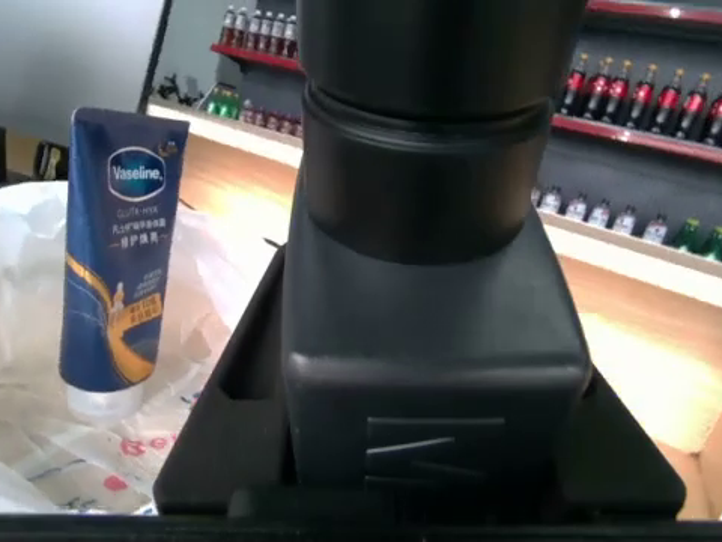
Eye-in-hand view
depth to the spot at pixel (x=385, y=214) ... 2.6 in.
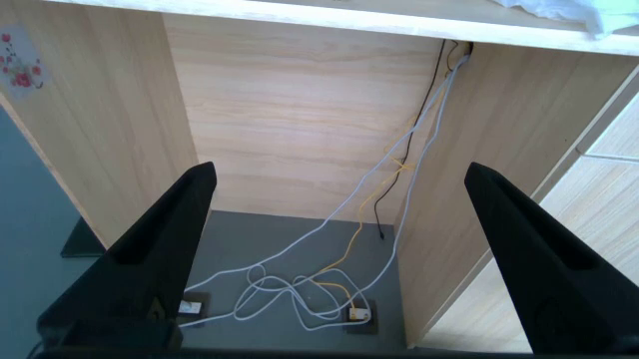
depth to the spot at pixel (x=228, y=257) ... 46.7 in.
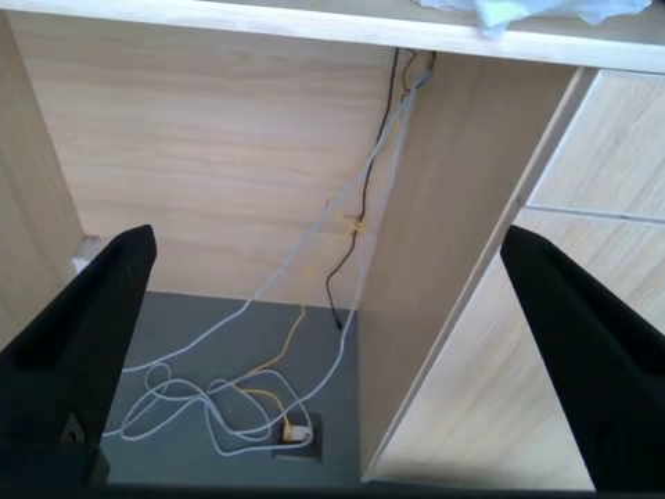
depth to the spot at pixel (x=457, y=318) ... 22.2 in.
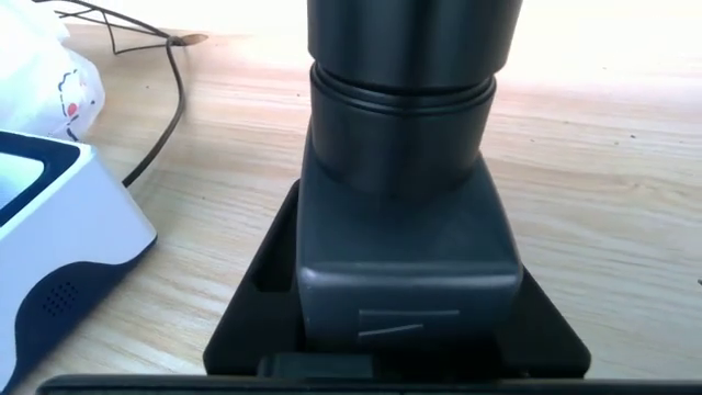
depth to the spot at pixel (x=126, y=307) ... 7.2 in.
